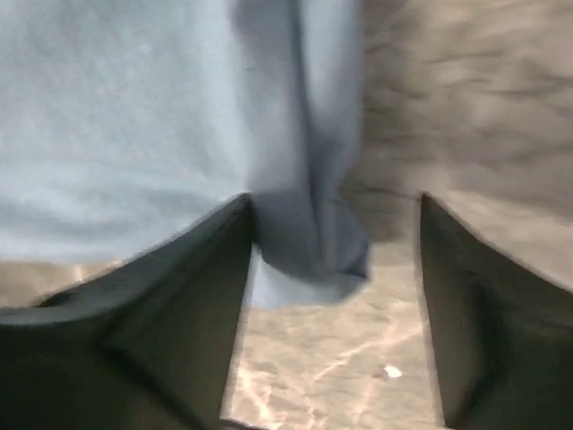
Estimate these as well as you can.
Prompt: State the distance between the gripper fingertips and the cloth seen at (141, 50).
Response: 3.1 in away.

